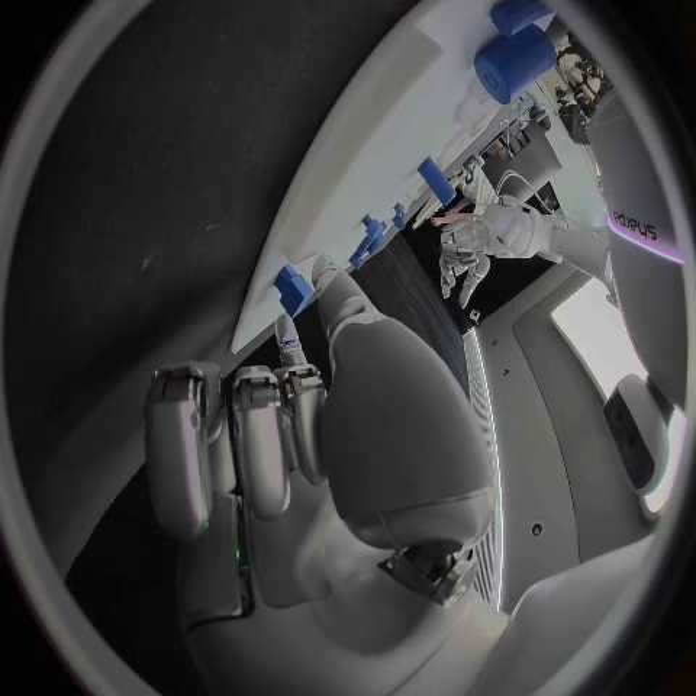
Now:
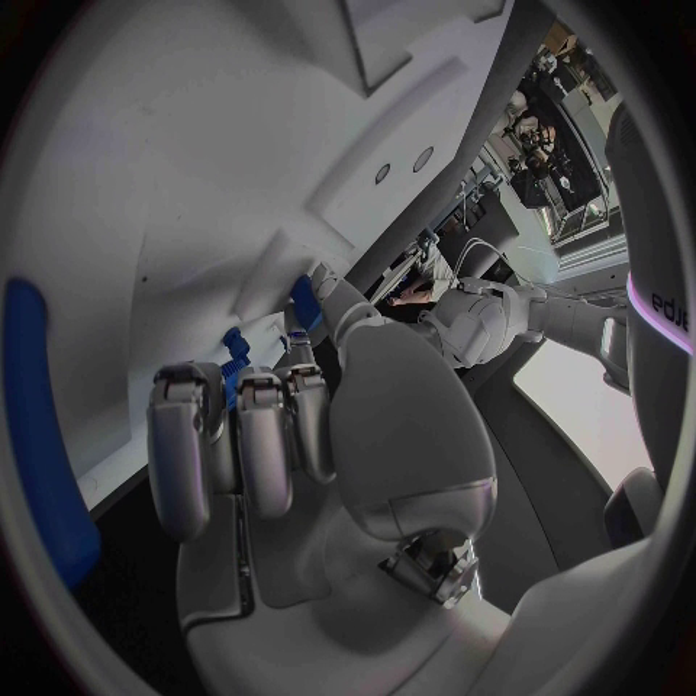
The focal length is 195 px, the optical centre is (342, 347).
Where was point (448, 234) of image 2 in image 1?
[493, 157]
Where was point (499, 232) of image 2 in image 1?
[542, 162]
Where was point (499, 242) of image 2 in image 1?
[540, 172]
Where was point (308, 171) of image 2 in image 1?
[441, 152]
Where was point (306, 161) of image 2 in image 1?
[442, 150]
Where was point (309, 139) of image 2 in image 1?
[446, 145]
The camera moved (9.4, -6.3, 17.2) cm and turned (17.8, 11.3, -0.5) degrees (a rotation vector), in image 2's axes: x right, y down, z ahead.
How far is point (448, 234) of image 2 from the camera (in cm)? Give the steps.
In image 1: (493, 157)
Lens distortion: too large to triangulate
Depth ≈ 122.4 cm
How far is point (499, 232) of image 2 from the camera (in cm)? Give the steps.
In image 1: (542, 162)
Lens distortion: too large to triangulate
Depth ≈ 101.8 cm
